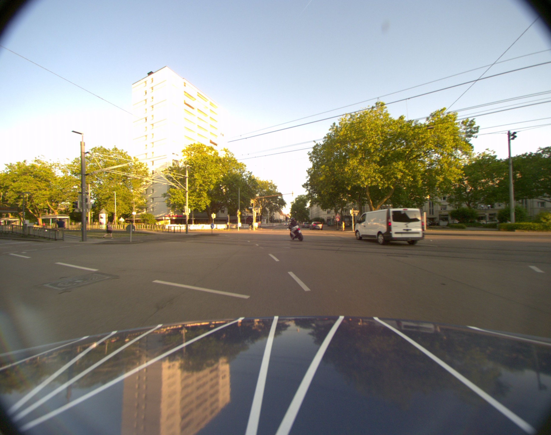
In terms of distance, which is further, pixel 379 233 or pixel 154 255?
pixel 379 233

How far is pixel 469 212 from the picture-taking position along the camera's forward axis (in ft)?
117

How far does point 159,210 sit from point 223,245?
54239mm

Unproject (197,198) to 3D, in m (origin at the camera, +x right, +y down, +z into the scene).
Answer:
(-17.95, -4.85, 44.11)

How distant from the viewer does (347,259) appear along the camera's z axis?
7520mm

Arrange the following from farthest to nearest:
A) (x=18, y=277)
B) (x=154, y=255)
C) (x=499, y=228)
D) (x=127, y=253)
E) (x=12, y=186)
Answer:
(x=12, y=186), (x=499, y=228), (x=127, y=253), (x=154, y=255), (x=18, y=277)

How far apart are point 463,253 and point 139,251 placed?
1611 cm

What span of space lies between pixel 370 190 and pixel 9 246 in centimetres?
4433

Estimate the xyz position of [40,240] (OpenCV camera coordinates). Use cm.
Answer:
(-2113, 186, 1730)

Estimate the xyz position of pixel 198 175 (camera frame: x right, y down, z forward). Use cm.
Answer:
(-1649, -924, 4087)

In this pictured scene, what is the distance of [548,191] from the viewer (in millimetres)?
46203

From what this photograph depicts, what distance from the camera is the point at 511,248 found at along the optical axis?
31.7 ft

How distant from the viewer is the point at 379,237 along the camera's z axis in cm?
1065

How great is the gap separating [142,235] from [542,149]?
76604mm

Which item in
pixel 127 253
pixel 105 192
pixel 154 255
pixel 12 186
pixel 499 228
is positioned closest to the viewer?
pixel 154 255

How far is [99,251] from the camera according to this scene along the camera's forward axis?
437 inches

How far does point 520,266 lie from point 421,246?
3.58m

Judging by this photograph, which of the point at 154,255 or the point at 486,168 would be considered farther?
the point at 486,168

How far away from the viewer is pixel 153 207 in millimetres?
57636

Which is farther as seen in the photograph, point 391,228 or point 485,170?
point 485,170

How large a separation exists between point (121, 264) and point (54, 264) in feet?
9.93

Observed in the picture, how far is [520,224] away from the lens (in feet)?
71.1

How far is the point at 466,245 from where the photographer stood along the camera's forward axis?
1105 cm
